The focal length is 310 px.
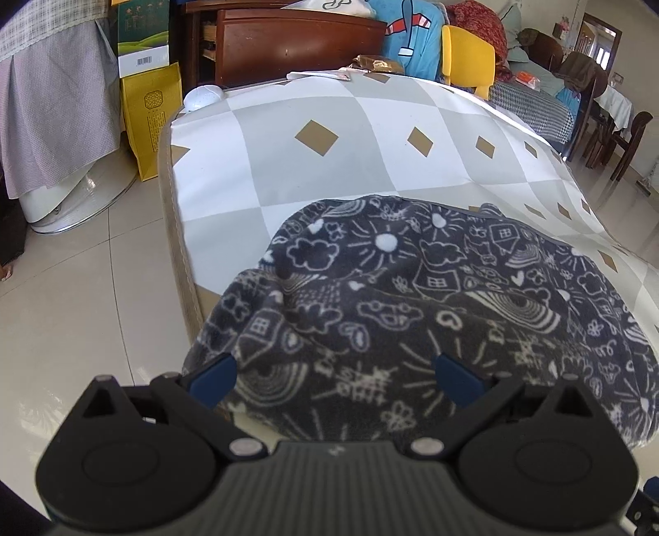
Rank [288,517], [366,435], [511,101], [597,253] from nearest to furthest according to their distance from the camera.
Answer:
[288,517]
[366,435]
[597,253]
[511,101]

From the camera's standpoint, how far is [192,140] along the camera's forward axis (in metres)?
0.293

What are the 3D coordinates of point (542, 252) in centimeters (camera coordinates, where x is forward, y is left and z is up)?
(26.3, -21.2, 3.3)

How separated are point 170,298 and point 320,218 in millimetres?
393

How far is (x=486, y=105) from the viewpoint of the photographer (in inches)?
23.74

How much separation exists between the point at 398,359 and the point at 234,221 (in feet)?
0.695

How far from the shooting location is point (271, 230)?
30.2cm

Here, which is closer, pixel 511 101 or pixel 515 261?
pixel 515 261

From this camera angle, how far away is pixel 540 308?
19.6cm

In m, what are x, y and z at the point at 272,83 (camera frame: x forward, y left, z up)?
(0.408, 0.101, 0.321)

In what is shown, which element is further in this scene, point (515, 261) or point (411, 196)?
point (411, 196)

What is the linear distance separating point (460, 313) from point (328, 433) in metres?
0.104

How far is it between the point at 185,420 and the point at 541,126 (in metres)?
1.807

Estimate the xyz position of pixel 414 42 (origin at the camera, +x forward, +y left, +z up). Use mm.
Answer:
(560, -191, 590)

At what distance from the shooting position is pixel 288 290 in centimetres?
21.6

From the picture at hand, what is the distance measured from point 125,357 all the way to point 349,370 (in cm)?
45.3

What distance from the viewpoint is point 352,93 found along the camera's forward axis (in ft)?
1.355

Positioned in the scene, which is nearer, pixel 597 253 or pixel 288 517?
pixel 288 517

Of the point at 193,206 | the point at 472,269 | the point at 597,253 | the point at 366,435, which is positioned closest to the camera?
the point at 366,435

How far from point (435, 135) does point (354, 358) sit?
451 millimetres

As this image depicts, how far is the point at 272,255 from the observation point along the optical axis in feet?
0.798

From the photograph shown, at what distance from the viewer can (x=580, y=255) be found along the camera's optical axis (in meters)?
0.256

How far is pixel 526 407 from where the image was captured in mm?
80
